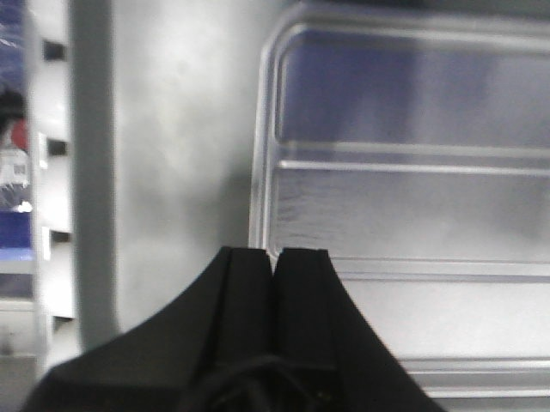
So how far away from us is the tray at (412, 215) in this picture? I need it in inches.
7 in.
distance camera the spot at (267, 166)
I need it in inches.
7 in.
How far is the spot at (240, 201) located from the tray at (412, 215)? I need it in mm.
72 mm.
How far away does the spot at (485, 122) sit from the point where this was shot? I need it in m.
0.17 m.
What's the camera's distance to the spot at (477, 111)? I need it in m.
0.17 m.
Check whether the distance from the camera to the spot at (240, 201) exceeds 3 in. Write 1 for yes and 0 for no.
1
